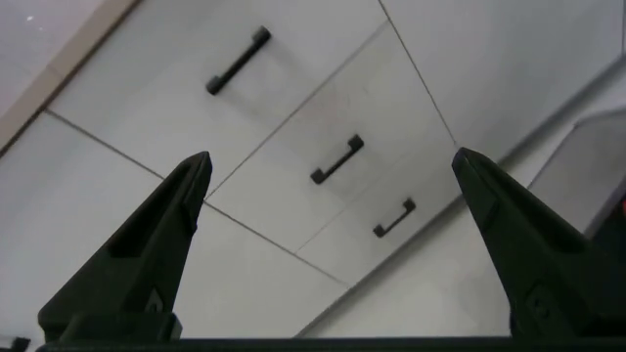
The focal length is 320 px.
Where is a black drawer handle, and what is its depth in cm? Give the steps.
Location: (261, 35)
Edges: (208, 92), (267, 30)
Apparent size = √((267 − 208)² + (92 − 30)²) = 86 px
True size ≈ 10.0 cm
Distance from the camera = focal length × true size / apparent size = 320 × 10.0 / 86 = 37.2 cm
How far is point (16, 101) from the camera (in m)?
0.33
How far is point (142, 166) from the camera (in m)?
0.41
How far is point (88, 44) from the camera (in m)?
0.32
